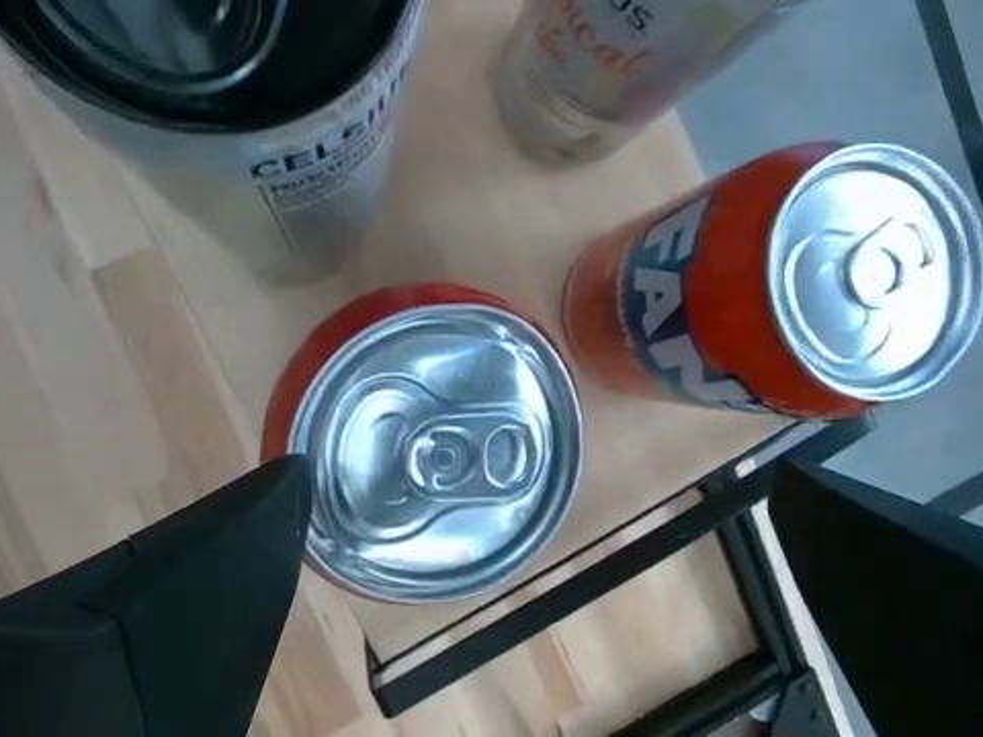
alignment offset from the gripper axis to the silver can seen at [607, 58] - Right: 1.9 centimeters, then up: 7.1 centimeters
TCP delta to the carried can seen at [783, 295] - Right: 5.0 centimeters, then up: 2.2 centimeters, then forward: 3.8 centimeters
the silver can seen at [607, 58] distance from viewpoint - 17.0 centimeters
